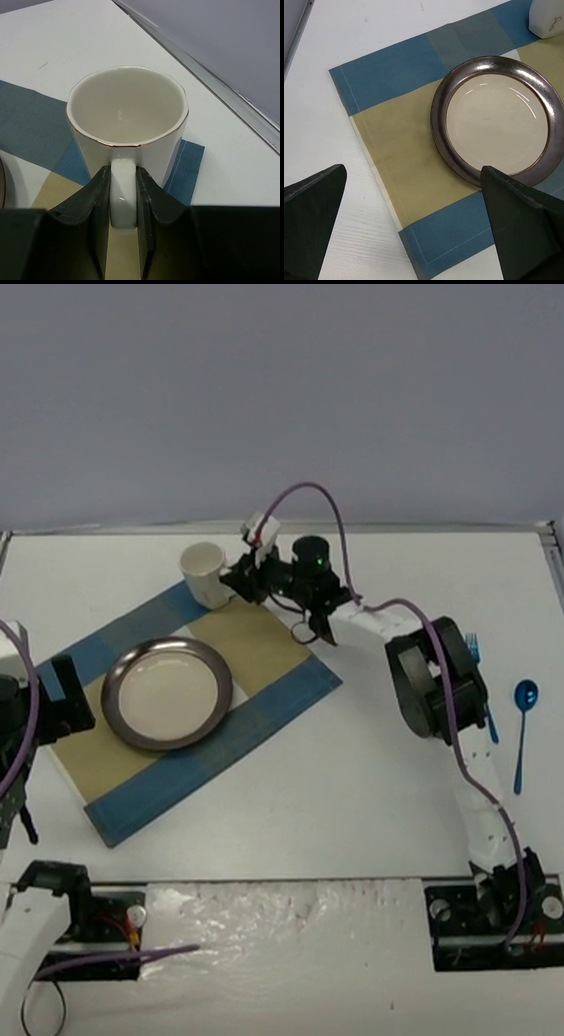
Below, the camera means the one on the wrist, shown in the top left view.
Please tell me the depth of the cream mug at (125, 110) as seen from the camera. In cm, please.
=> About 19.4 cm.
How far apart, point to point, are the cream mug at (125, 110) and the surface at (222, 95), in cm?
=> About 20.3 cm.
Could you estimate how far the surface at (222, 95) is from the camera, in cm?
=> About 34.2 cm.
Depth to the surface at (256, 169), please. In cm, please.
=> About 27.0 cm.
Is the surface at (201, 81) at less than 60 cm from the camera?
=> Yes.
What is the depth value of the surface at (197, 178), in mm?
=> About 256 mm.
